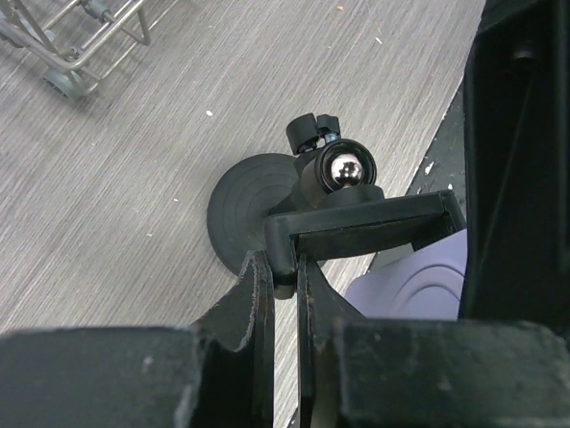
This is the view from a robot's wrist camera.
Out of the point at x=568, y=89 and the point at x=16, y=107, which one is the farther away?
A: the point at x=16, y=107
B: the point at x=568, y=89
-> A: the point at x=16, y=107
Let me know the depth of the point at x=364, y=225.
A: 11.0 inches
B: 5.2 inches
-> B: 5.2 inches
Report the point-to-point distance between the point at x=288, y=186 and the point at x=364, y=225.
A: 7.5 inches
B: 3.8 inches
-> A: 7.5 inches
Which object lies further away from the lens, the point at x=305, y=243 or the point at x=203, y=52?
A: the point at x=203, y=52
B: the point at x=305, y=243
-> A: the point at x=203, y=52
